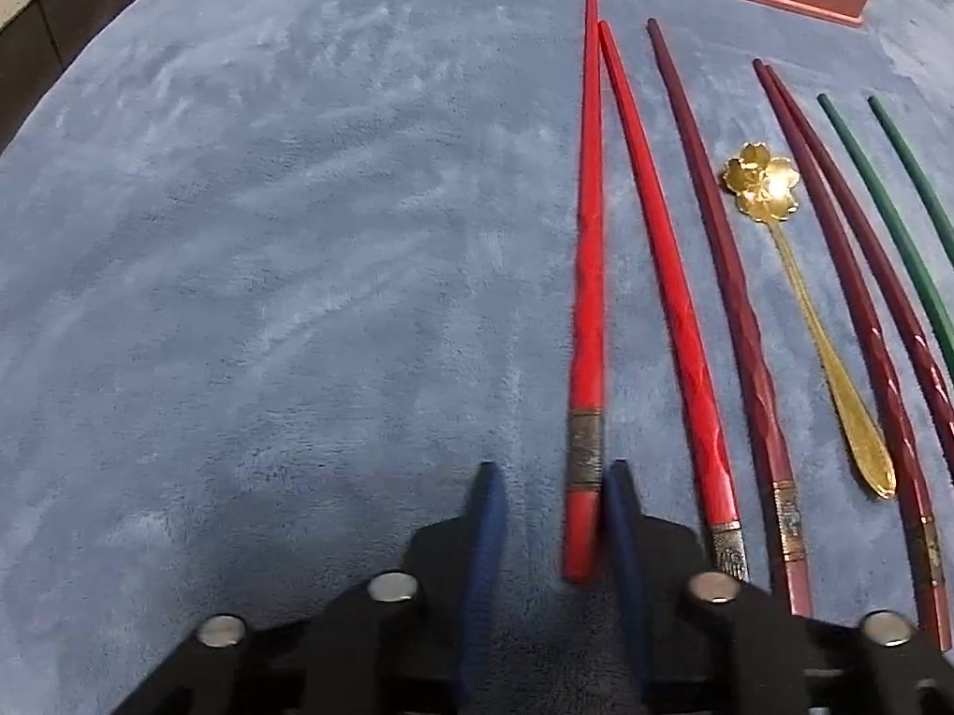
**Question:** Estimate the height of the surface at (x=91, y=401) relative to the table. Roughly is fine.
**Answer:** Approx. 0 mm

